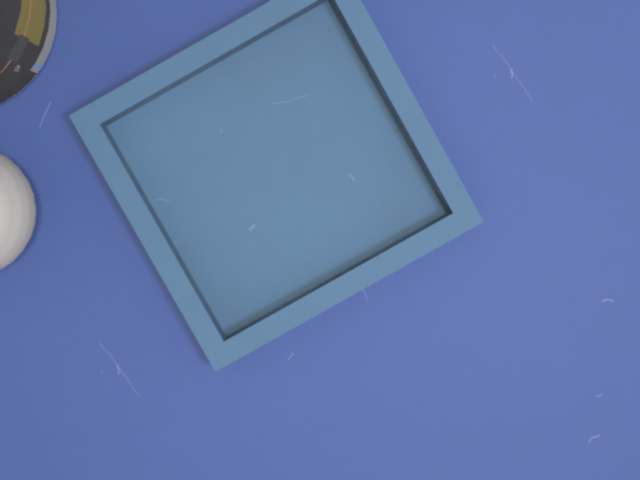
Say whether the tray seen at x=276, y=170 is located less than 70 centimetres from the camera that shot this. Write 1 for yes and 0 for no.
1
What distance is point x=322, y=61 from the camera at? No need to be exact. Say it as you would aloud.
thirty-three centimetres
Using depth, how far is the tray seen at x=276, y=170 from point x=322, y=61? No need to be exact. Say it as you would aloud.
four centimetres
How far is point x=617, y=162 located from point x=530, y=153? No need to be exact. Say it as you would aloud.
three centimetres
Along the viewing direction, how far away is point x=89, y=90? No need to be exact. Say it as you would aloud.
thirty-three centimetres
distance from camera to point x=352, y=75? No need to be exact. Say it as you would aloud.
thirty-three centimetres
